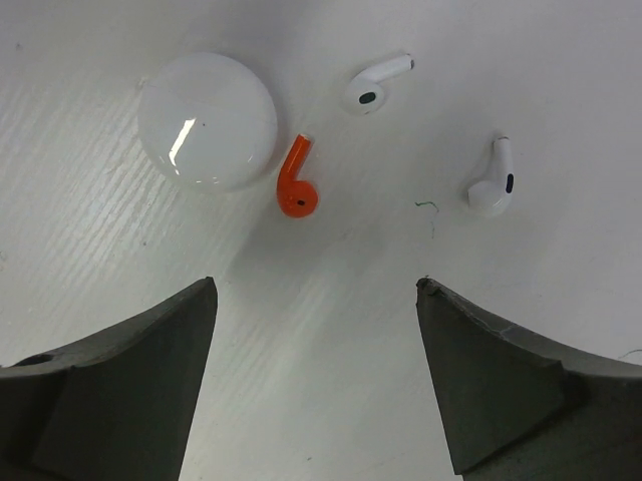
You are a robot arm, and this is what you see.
> Suppose the white earbud at (489, 195) gets nudged to the left in the picture; would it end up more centred?
Yes
> Someone meant to say 'the right one' of the orange-red earbud at (297, 195) and the white earbud at (489, 195), as the camera sees them, but said 'the left one' by mistake. Which did they intend, the orange-red earbud at (297, 195) or the white earbud at (489, 195)?
The white earbud
